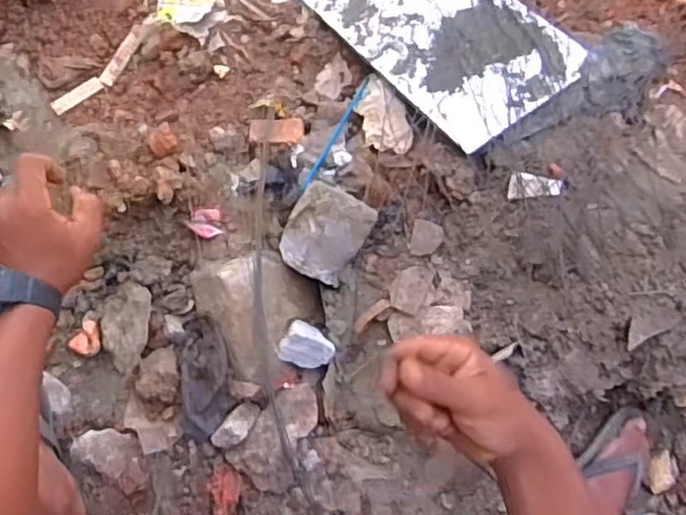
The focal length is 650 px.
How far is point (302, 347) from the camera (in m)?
0.938
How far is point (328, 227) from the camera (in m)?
0.912
